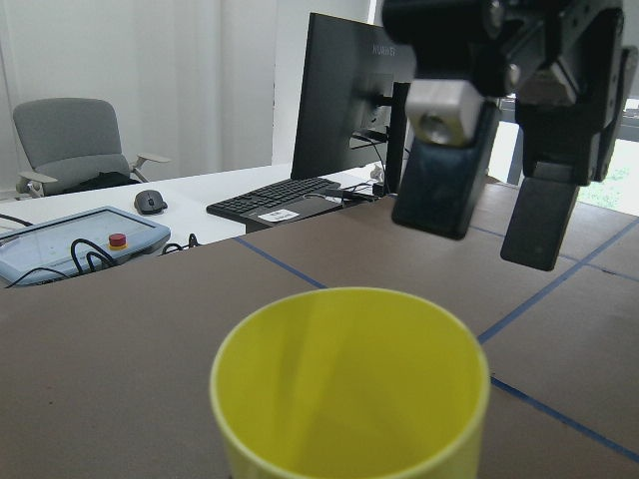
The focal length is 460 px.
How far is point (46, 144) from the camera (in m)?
1.89
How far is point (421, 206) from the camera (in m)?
0.14
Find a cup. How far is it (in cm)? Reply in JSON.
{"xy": [349, 383], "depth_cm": 15.8}
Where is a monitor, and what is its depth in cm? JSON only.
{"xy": [343, 91], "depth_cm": 98.6}
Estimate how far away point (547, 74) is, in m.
0.16
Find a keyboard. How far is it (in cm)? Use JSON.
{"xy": [275, 195], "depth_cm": 124.8}
